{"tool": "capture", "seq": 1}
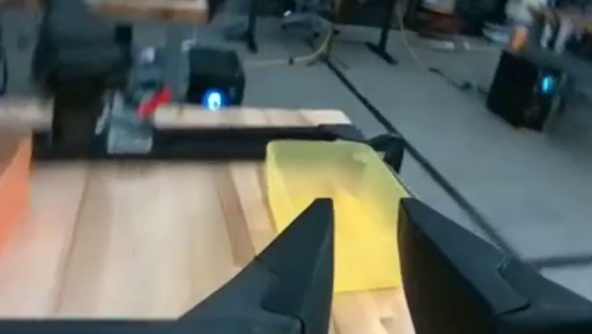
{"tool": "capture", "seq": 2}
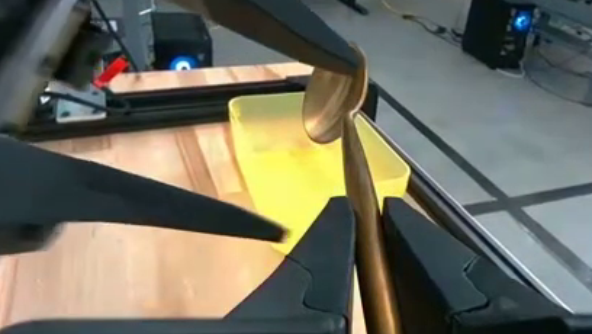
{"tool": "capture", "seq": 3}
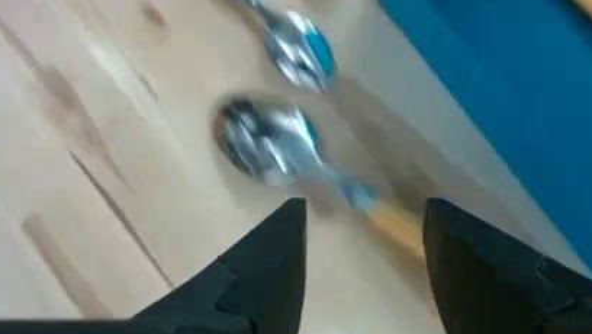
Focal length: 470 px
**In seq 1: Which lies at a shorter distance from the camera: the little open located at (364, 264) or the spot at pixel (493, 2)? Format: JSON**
{"result": "little open located at (364, 264)"}

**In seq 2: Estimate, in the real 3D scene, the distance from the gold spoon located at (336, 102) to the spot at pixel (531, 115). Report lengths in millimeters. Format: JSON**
{"result_mm": 2895}

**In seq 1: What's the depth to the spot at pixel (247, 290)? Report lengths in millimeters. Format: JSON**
{"result_mm": 67}

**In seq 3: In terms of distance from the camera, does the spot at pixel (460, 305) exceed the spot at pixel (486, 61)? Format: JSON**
{"result": false}

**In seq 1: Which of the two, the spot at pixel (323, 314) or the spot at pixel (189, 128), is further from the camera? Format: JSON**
{"result": "spot at pixel (189, 128)"}

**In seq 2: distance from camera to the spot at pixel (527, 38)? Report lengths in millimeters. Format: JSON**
{"result_mm": 3222}

